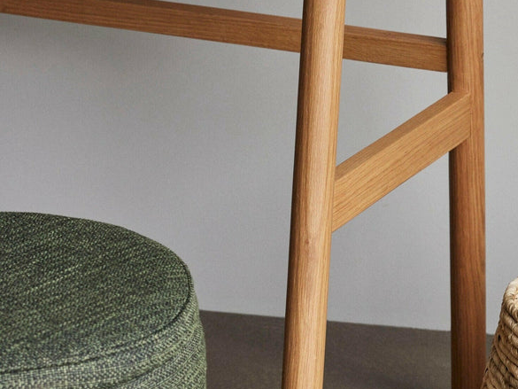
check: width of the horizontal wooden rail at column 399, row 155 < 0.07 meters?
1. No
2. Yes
2
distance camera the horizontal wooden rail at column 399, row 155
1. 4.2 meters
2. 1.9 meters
2
